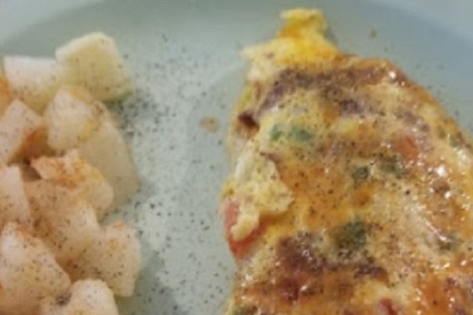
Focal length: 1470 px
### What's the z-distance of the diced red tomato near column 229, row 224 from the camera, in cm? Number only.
46.1

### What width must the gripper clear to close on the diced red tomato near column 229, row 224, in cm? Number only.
1.1

